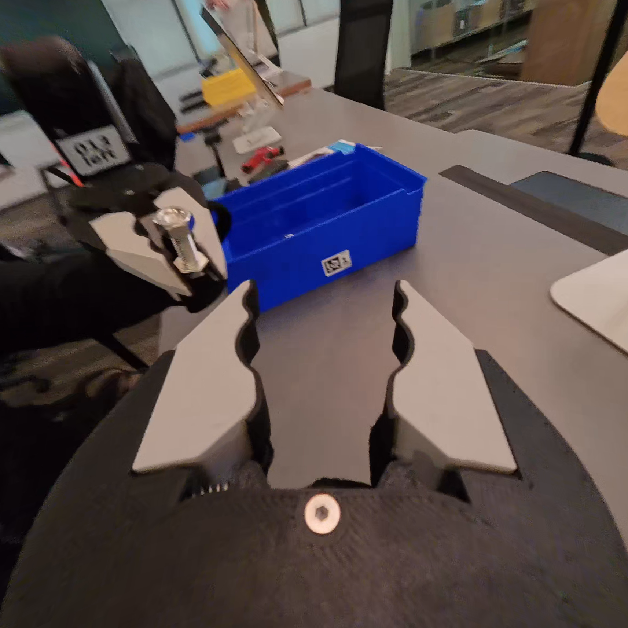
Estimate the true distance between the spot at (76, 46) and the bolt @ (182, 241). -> The straight-line distance between the spot at (76, 46) and the bolt @ (182, 241) is 12.4ft.
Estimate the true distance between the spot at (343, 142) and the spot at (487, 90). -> The straight-line distance between the spot at (343, 142) and the spot at (487, 90) is 9.9ft.
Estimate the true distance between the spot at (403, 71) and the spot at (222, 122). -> The straight-line distance between the spot at (403, 71) and the spot at (222, 122) is 13.6ft.
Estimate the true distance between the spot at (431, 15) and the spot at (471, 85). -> The straight-line distance between the spot at (431, 15) and the spot at (471, 85) is 5.8ft.
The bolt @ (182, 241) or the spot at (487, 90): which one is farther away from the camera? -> Between the bolt @ (182, 241) and the spot at (487, 90), the greater distance from the camera belongs to the spot at (487, 90).
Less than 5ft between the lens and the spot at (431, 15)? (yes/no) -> no
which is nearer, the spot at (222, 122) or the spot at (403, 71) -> Comparing the spot at (222, 122) with the spot at (403, 71), the nearer to the camera is the spot at (222, 122).
